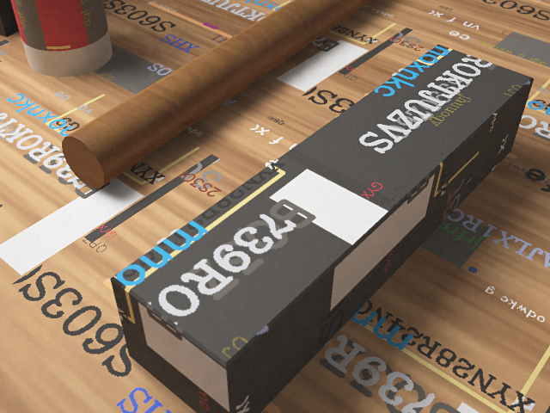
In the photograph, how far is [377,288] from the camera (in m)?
0.225

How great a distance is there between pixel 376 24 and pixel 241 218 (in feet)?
0.756

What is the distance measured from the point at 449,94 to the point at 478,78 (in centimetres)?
1.9

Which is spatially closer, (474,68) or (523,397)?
(523,397)

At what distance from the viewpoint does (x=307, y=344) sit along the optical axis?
0.639 ft

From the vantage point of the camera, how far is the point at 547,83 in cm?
33.5

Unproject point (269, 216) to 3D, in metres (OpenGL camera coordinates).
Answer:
(-0.002, -0.003, -0.198)

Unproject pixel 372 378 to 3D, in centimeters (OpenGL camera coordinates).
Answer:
(3.1, -5.4, -20.0)

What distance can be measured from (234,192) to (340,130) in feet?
0.170

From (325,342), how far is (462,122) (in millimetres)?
98

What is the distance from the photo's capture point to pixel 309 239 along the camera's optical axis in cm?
19.0

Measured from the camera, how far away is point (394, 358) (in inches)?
8.08

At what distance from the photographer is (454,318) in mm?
217

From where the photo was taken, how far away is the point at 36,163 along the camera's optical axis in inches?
11.03

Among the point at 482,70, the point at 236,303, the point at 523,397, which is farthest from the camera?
the point at 482,70

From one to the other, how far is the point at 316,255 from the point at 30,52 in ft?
0.736

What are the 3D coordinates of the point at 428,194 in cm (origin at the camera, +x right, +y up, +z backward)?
(5.4, 0.4, -22.2)

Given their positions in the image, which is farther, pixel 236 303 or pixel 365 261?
pixel 365 261

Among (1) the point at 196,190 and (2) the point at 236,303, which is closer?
(2) the point at 236,303

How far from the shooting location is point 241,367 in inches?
6.49

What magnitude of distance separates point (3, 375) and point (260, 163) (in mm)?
135

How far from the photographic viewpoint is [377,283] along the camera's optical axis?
0.729 feet

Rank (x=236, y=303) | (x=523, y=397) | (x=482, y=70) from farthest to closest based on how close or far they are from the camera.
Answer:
(x=482, y=70)
(x=523, y=397)
(x=236, y=303)
